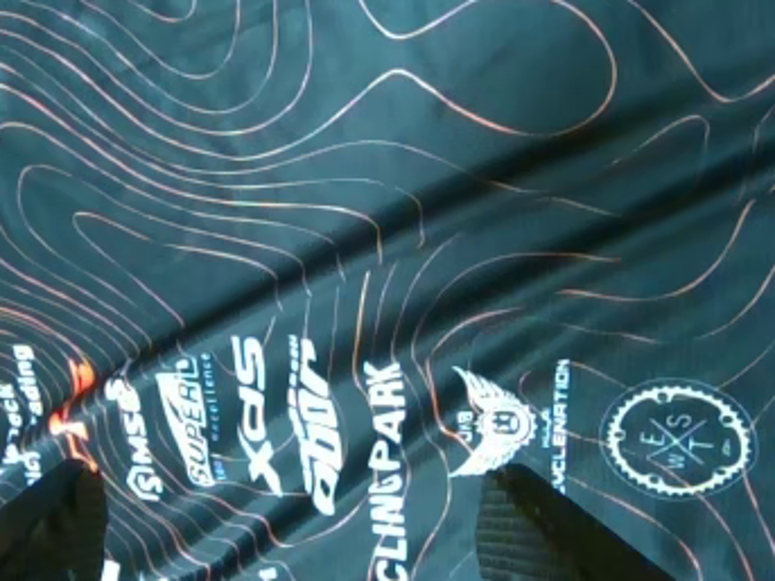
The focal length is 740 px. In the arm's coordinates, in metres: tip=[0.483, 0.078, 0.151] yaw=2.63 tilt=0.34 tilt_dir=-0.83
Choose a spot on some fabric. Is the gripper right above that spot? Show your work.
Fabric: pixel (459, 179)
Spot straight below the gripper: (446, 192)
Offset right in the image ≈ 0.004 m
Offset up in the image ≈ 0.005 m
Image right, in the arm's axes = (cos(yaw), sin(yaw)) = (cos(2.63), sin(2.63)) = (-0.872, 0.490)
Image up, in the arm's axes = (-sin(yaw), cos(yaw)) = (-0.490, -0.872)
Move = offset right × image right + offset up × image up = 0.004 × (-0.872, 0.490) + 0.005 × (-0.490, -0.872) = (-0.006, -0.002) m
New position = tip + move = (0.483, 0.078) + (-0.006, -0.002) = (0.477, 0.076) m
Distance to move = √((-0.006)² + (-0.002)²) = 0.006 m
Lined up (within 0.02 m)? 0.006 < 0.02, so yes
